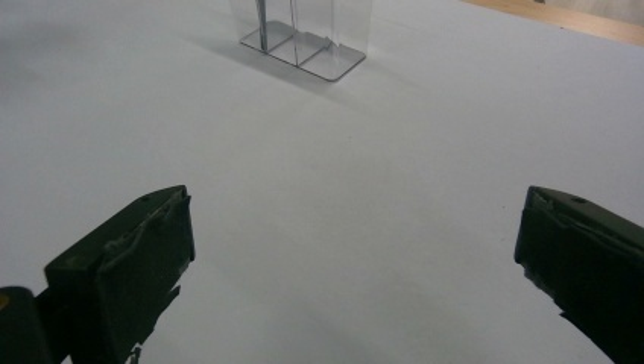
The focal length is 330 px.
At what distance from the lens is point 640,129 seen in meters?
0.25

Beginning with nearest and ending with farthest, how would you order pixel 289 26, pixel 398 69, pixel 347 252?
pixel 347 252
pixel 289 26
pixel 398 69

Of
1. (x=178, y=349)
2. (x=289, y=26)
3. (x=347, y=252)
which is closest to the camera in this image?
(x=178, y=349)

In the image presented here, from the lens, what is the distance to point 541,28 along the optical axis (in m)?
0.35

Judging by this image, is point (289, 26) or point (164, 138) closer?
point (164, 138)

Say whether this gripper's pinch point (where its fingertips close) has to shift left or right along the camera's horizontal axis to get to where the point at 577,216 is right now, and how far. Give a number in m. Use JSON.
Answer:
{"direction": "right", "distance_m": 0.045}

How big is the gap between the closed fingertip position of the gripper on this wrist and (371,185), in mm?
117

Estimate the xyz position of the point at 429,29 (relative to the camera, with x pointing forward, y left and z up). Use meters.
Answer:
(0.353, -0.116, 0.164)

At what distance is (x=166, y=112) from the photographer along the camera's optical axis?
0.913ft

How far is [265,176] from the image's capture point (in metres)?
0.23

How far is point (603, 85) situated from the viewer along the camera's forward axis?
0.934 ft

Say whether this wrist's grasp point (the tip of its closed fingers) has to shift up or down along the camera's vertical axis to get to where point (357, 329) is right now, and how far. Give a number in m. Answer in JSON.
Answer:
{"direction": "down", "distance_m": 0.070}

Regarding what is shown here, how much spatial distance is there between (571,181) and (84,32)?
1.593 feet

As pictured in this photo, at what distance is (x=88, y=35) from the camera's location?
36.0cm

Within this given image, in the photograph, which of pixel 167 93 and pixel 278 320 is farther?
pixel 167 93

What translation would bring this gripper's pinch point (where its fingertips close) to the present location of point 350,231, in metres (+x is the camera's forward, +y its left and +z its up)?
(0.092, -0.009, -0.024)

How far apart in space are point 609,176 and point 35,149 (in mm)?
421

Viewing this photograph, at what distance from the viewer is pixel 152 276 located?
2.78 inches

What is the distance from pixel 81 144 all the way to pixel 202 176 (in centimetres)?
10.9

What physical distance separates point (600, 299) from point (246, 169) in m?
0.21

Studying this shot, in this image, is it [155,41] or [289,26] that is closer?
[289,26]

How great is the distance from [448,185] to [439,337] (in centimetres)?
10.0

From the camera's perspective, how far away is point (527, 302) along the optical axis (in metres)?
0.17

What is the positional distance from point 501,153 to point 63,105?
0.36m

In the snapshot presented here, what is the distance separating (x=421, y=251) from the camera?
0.641ft

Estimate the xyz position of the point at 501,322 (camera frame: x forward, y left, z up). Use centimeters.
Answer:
(16.9, -9.3, -7.3)

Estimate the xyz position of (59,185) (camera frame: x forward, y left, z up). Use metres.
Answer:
(0.232, 0.185, -0.003)
